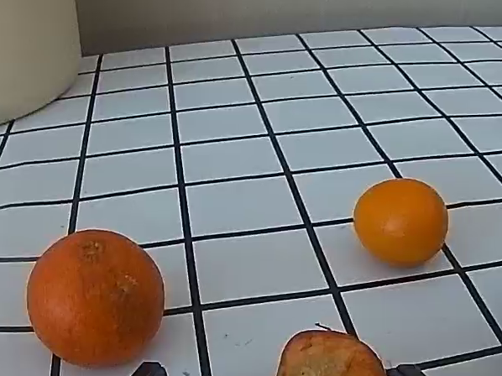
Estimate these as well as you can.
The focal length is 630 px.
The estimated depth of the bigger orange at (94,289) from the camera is seventeen centimetres.
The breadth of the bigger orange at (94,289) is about four centimetres.
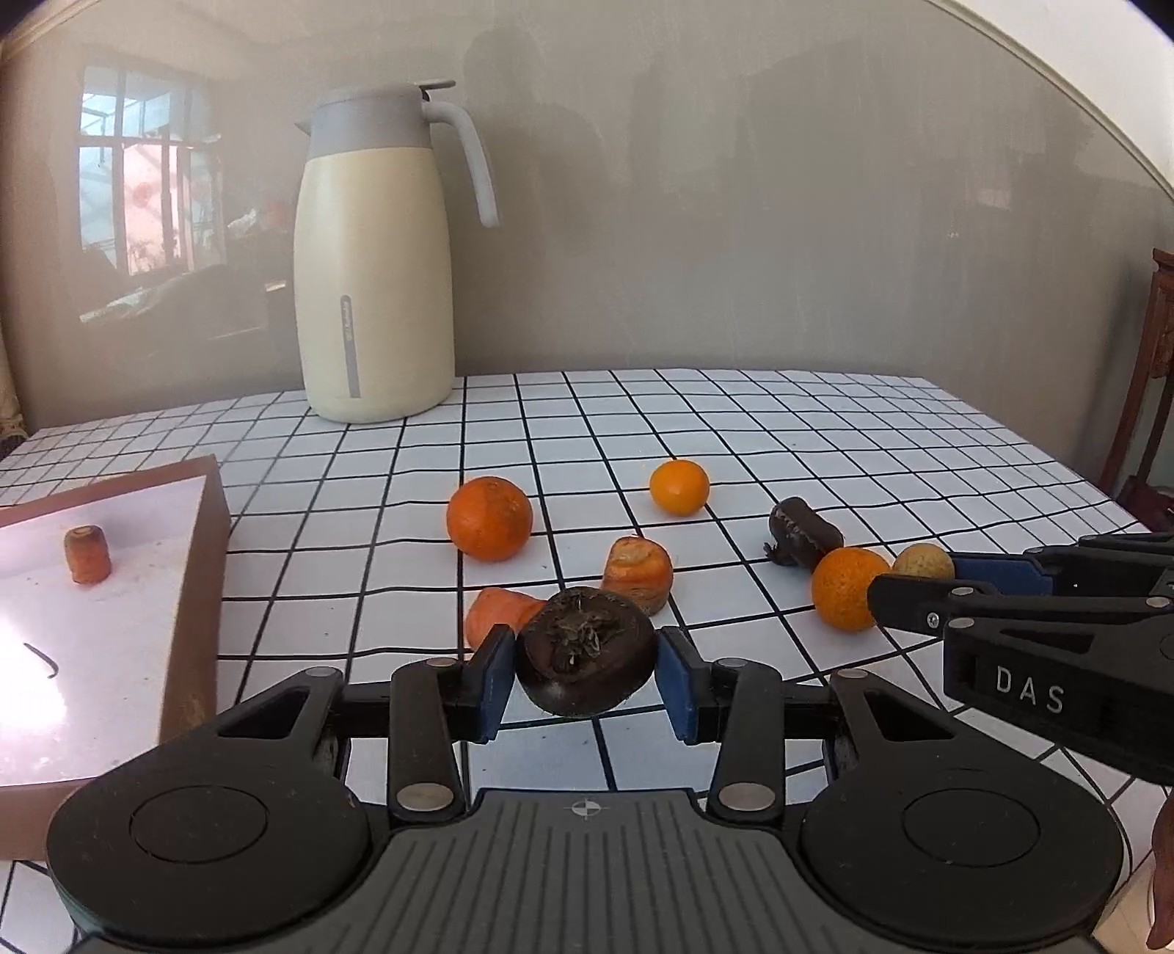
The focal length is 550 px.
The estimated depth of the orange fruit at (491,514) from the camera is twenty-five centimetres.
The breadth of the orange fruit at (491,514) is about four centimetres.
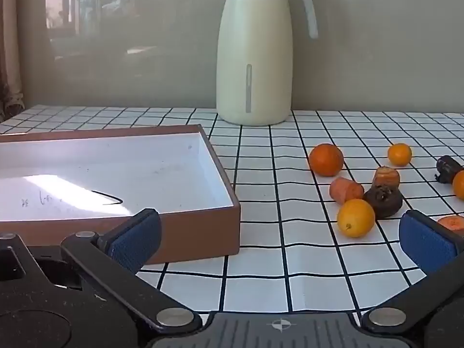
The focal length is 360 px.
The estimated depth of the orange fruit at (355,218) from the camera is thirty centimetres.
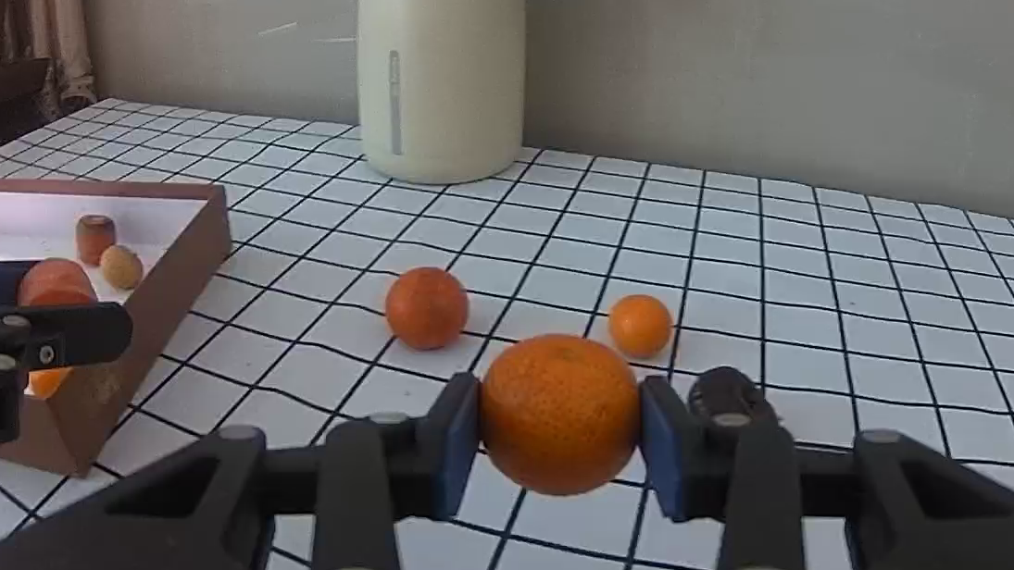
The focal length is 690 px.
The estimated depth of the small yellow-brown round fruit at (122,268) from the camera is thirty-five centimetres.
